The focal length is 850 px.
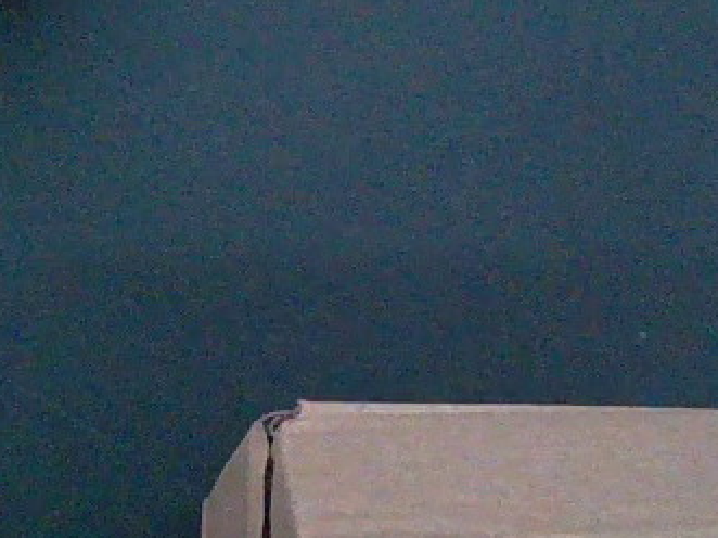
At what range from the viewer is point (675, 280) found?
220mm

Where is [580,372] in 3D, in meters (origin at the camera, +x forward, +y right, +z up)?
(0.205, 0.054, -0.025)

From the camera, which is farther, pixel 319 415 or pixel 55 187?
pixel 55 187

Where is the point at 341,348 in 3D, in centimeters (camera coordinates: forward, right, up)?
(19.4, -0.4, -1.8)

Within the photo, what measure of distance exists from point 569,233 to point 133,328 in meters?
0.110

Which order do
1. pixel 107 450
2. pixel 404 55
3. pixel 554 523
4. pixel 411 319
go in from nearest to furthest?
pixel 554 523 → pixel 107 450 → pixel 411 319 → pixel 404 55

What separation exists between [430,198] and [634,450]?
0.404 feet

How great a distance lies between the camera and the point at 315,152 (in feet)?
0.693

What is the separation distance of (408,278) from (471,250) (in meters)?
0.018

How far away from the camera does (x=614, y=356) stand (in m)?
0.208

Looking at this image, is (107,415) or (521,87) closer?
(107,415)

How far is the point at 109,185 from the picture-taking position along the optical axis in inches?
7.74

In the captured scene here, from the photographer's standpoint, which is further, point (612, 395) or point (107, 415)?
point (612, 395)

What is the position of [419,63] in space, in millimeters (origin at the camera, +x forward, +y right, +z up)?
(227, 16, 54)

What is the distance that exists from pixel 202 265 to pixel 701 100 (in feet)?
0.491

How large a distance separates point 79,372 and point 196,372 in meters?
0.025

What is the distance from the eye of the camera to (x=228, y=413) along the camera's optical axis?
183 mm

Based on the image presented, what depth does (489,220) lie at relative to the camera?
215 mm

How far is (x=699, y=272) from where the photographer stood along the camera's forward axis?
0.732 ft

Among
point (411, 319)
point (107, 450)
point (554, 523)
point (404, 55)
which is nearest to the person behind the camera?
point (554, 523)

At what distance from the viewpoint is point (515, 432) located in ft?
0.318

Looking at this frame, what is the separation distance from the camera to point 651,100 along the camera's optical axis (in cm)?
24.0

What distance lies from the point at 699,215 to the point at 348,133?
0.097 metres
